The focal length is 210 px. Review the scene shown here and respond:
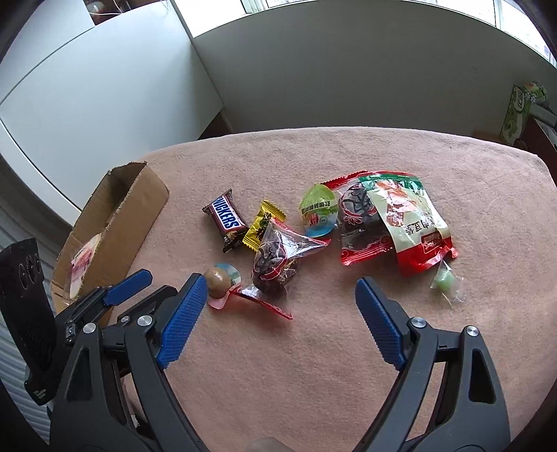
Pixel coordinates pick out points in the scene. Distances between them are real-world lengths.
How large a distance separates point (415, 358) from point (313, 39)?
0.691 m

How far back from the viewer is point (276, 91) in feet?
2.080

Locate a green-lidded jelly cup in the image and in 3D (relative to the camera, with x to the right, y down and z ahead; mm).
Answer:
(319,212), at (33, -6, 178)

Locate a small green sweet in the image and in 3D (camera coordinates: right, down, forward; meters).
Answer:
(446,282), at (0.125, 0.047, 0.120)

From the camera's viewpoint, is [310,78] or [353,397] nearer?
[353,397]

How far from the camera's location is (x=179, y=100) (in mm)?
531

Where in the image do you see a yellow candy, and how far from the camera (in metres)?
[263,226], 0.191 metres

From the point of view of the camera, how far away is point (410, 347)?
5.9 cm

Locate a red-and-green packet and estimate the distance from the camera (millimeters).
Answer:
(407, 219), 145 millimeters

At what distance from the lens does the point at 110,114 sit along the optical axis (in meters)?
0.334

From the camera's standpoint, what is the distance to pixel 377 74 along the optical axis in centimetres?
48.4

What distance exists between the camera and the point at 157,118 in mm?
470

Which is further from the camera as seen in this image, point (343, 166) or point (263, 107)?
point (263, 107)

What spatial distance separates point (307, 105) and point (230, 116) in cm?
31.3

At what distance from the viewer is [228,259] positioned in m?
0.201

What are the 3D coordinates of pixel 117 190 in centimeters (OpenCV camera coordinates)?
(-31.0, -5.7, 32.3)

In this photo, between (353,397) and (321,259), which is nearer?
(353,397)

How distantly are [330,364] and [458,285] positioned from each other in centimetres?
11.6

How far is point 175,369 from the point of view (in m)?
0.145

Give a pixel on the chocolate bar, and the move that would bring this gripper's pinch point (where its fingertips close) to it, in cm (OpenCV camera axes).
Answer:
(226,221), offset (-5.2, -3.5, 7.3)

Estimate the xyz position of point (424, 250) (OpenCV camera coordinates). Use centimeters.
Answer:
(11.0, 2.3, 13.5)

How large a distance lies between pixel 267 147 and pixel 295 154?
0.046m
